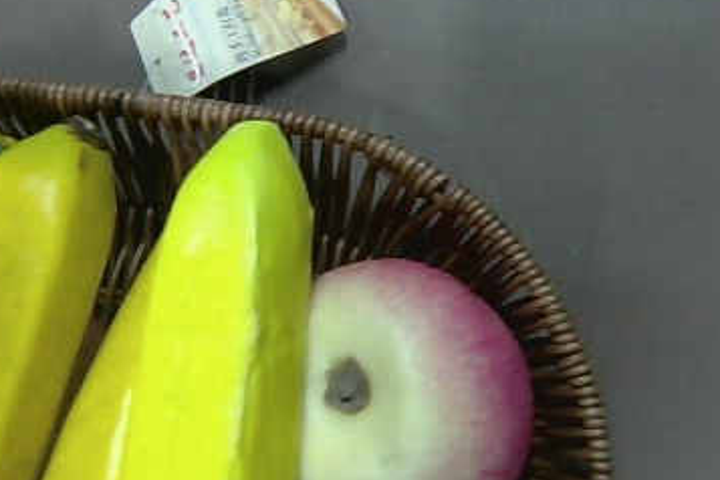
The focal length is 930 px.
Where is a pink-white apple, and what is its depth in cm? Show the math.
Position in the image: (416, 414)
Endpoints: (305, 403), (531, 419)
Apparent span = √((531 − 305)² + (419 − 403)²) = 227 px
Physical span ≈ 6.1 cm
Depth = focal length × physical span ÷ apparent span = 930 × 6.1 ÷ 227 = 25.0 cm
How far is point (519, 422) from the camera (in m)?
0.254
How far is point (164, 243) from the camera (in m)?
0.231
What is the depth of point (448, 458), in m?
0.234
